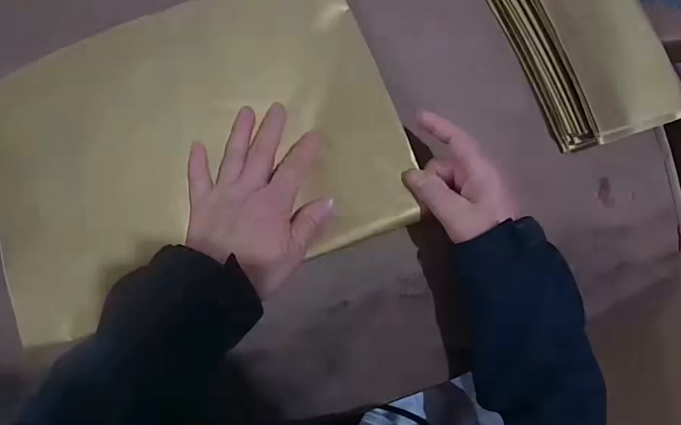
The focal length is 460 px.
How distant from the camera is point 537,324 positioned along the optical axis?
29.6cm

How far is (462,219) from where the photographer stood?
1.048 feet

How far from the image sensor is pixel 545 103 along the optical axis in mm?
404

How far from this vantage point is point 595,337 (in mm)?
522

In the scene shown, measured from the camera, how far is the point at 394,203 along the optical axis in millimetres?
362

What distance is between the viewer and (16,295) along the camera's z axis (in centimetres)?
31.1

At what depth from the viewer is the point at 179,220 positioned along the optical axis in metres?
0.34

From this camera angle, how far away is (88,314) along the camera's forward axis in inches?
12.70

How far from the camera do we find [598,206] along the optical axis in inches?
16.35

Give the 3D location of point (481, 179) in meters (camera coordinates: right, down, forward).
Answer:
(0.098, -0.024, 0.312)
